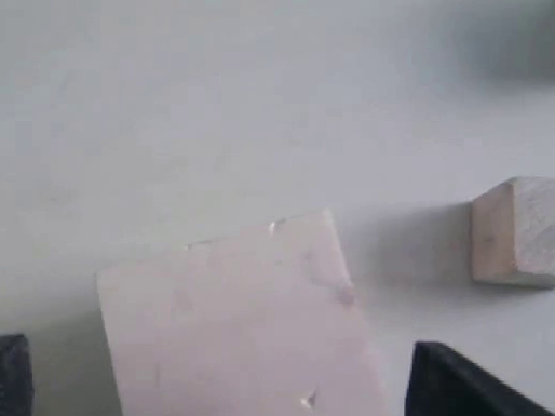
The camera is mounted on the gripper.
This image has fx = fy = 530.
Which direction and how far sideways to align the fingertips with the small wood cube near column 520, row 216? Right 11.4cm.
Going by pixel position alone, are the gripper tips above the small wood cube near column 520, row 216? No.
